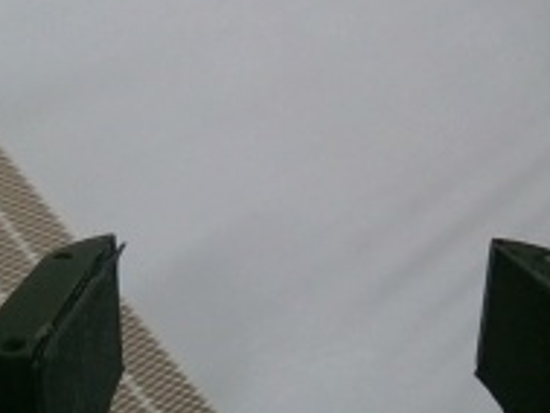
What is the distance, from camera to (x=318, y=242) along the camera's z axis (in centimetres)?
19.7

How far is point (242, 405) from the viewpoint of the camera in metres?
0.16

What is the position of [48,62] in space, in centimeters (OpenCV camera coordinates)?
(-7.3, -4.6, 20.4)

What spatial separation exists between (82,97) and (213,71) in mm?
48

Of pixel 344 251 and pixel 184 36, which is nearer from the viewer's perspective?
pixel 344 251

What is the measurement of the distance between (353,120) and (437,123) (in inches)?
1.43

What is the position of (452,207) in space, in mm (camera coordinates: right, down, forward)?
(62, 1, 224)

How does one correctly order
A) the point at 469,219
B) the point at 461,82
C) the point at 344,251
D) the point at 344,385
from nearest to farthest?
1. the point at 344,385
2. the point at 344,251
3. the point at 469,219
4. the point at 461,82

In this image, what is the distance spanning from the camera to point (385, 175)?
0.22 m

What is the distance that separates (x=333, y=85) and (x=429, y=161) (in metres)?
0.04

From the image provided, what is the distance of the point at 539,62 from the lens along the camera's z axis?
0.29 m

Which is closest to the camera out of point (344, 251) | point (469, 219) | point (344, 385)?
point (344, 385)

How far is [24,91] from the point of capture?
0.20 m

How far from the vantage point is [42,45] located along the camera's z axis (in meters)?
0.21

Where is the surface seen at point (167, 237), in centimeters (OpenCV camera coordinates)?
(-3.1, 0.9, 18.2)

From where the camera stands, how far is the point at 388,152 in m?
0.23

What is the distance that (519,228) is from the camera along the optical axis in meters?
0.23

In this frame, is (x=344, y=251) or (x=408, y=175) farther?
(x=408, y=175)

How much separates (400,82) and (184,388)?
152mm

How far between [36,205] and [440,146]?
146 millimetres

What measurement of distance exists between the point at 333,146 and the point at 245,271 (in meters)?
0.06

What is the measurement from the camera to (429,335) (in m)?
0.19
